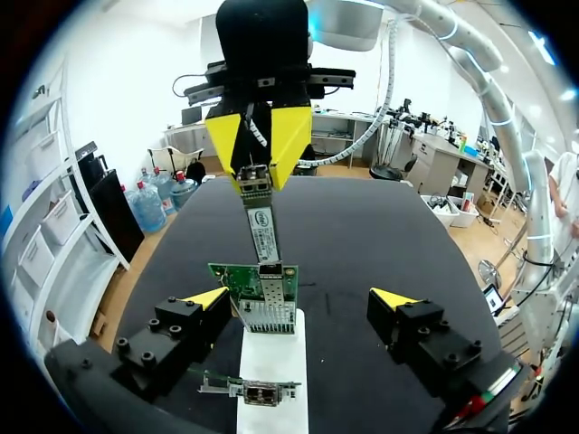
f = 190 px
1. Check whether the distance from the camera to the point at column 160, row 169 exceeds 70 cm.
Yes
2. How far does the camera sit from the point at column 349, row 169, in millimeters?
2614 mm
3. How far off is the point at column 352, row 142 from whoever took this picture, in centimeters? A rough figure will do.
241 cm
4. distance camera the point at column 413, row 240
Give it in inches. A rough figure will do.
14 in
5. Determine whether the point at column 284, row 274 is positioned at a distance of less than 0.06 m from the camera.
No
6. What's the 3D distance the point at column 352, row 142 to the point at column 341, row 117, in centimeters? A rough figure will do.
47 cm
